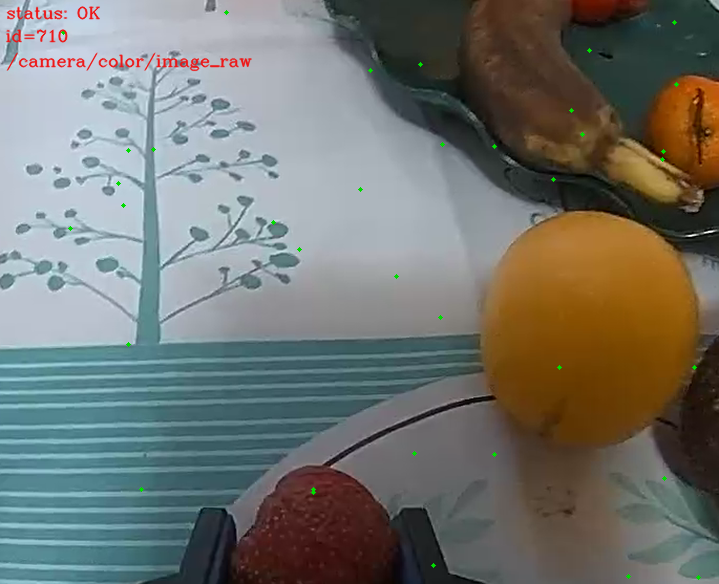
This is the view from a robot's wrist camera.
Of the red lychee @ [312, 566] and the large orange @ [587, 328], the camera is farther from the large orange.
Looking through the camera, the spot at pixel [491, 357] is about 13.9 centimetres away.
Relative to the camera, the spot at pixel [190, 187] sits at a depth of 18.5 centimetres.
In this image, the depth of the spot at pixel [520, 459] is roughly 14.8 centimetres.
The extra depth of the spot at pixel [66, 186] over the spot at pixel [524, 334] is 4.9 centimetres.
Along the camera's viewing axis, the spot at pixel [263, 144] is 20.0 centimetres out.
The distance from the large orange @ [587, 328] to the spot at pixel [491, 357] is 2.3 centimetres.
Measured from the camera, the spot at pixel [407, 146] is 20.9 centimetres away.
